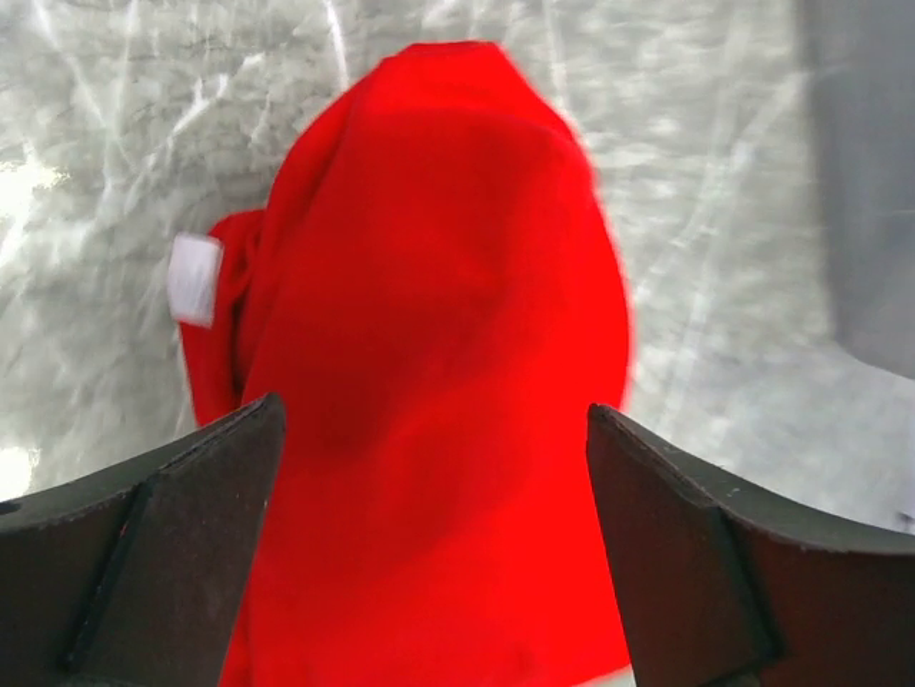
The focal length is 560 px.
The white label or the cloth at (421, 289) — which is the hand nearer to?
A) the white label
B) the cloth
=> B
